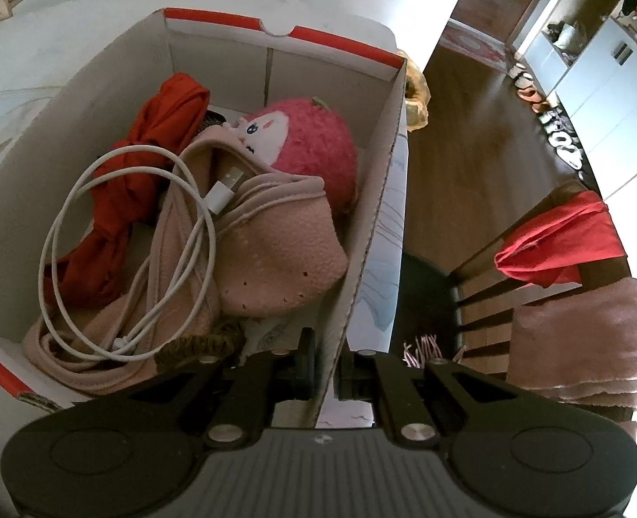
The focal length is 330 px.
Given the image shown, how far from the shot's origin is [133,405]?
64 mm

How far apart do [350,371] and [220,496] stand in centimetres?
5.6

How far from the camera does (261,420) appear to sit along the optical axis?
0.065 meters

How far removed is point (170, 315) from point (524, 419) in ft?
0.561

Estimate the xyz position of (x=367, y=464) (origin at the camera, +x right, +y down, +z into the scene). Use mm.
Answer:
(9, 37, 51)

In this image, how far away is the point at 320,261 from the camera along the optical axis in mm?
149

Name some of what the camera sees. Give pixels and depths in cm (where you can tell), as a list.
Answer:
- pink towel (580, 338)
- pink knitted hat (277, 264)
- red cloth (150, 158): 17.1 cm
- pink plush toy (308, 145)
- white cable (133, 246)

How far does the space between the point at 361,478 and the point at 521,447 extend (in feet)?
0.105

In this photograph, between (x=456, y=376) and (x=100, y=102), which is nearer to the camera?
(x=456, y=376)

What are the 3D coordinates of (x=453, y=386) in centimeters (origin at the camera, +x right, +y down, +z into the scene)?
(3.3, 3.2, 7.3)

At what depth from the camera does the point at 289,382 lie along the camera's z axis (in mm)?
86

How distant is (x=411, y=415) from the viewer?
0.065 m

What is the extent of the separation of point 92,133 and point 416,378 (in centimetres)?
24.9

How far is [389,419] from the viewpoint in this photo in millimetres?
66

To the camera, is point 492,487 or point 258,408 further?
point 258,408

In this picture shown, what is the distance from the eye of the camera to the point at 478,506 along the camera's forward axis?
0.118 ft

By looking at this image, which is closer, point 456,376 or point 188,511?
point 188,511

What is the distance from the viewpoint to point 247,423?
0.064 m
